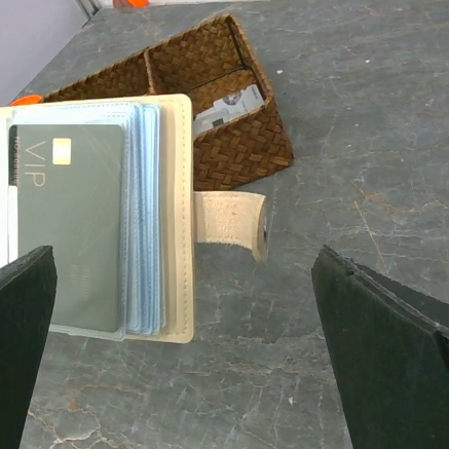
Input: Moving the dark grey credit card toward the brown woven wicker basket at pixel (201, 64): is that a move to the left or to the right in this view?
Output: right
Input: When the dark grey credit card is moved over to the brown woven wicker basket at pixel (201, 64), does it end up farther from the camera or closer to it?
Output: farther
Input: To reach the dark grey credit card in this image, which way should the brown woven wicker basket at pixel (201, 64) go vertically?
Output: down
